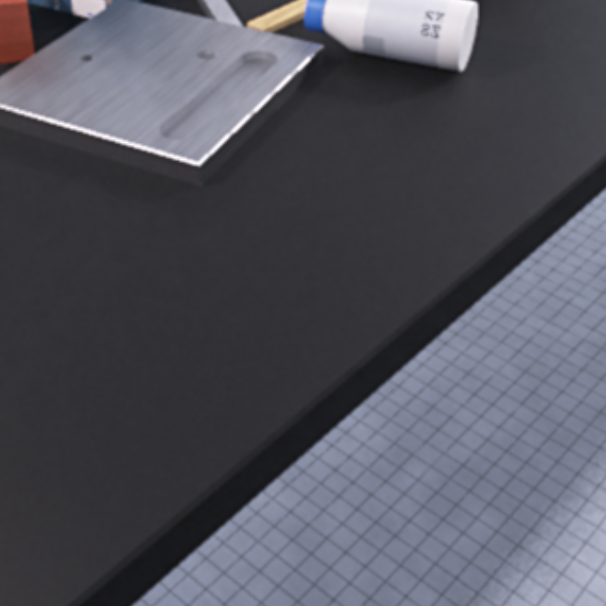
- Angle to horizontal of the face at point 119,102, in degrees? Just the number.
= 0
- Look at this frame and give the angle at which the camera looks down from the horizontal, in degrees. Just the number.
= 41
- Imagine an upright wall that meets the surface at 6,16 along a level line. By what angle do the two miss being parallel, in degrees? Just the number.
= 0
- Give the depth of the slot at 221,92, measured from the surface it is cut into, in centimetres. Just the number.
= 0.6
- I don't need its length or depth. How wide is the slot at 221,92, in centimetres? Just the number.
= 2.4
